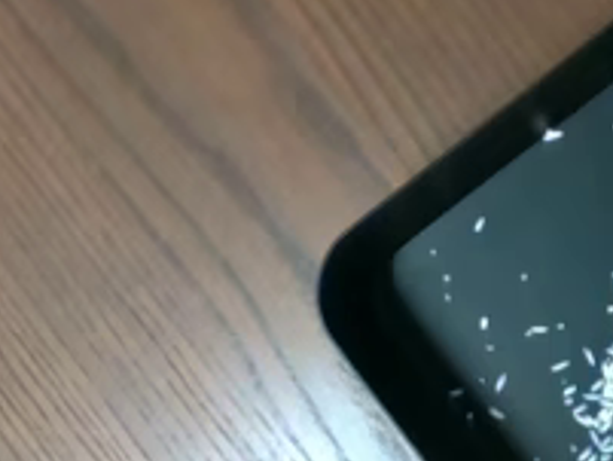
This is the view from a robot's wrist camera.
The spot at pixel x=236, y=270 sits thirty-eight centimetres from the camera.
In this image, the depth of the spot at pixel x=596, y=145 is roughly thirty-four centimetres.
Looking at the spot at pixel x=407, y=184 and the spot at pixel x=38, y=355, the one further back is the spot at pixel x=38, y=355.
The spot at pixel x=114, y=68 lies at roughly forty centimetres from the camera.
Relative to the camera, the spot at pixel x=120, y=276 sits at a depth of thirty-nine centimetres.
